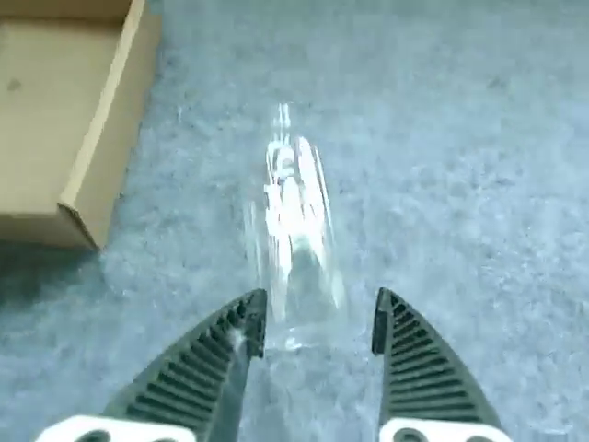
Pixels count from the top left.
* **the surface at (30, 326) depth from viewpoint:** 16.0 cm
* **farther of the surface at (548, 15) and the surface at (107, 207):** the surface at (548, 15)
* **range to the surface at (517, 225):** 20.6 cm
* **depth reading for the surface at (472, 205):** 20.9 cm
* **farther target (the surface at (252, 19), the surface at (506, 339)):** the surface at (252, 19)
